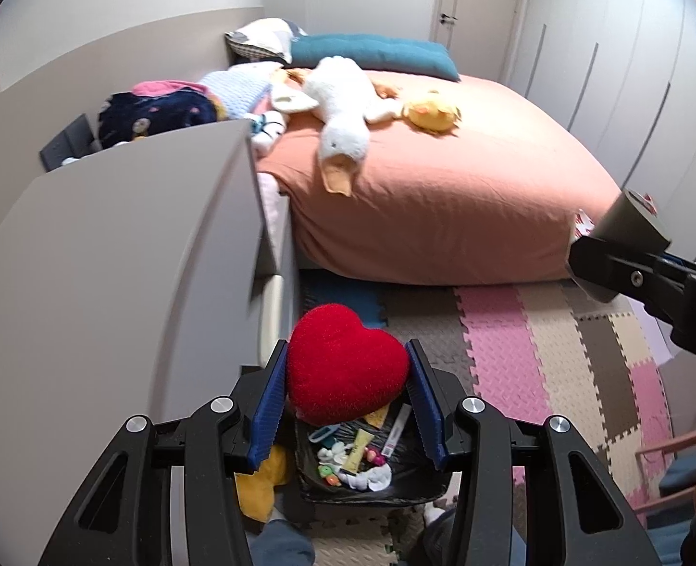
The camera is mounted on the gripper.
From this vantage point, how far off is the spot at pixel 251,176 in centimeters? 37.9 centimetres
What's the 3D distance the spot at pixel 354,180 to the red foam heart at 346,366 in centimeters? 71.6 centimetres
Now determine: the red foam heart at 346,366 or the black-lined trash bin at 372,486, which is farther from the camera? The black-lined trash bin
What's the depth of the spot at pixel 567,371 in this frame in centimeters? 87.4 centimetres
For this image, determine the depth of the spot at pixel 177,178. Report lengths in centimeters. 24.4 centimetres
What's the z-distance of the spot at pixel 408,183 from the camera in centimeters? 76.9 centimetres
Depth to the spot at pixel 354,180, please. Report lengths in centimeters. 74.9 centimetres
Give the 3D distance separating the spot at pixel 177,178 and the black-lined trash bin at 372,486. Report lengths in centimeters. 79.6 centimetres
